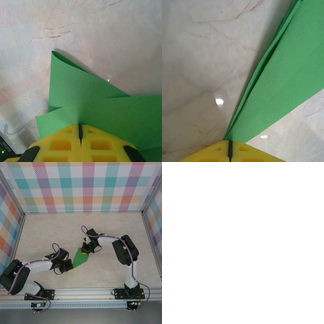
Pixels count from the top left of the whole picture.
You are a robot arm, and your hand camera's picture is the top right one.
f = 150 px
**In image terms, is the green paper @ <292, 72> left of the end effector?**
No

**In its own camera frame, must the tool tip rise or drop to point straight at the green paper @ <292, 72>? Use a full sentence.**
To point right at the green paper @ <292, 72>, the image-frame shift for the gripper is up.

**With 4.8 centimeters more along my pointing direction, would I still be short of the green paper @ <292, 72>?**
No

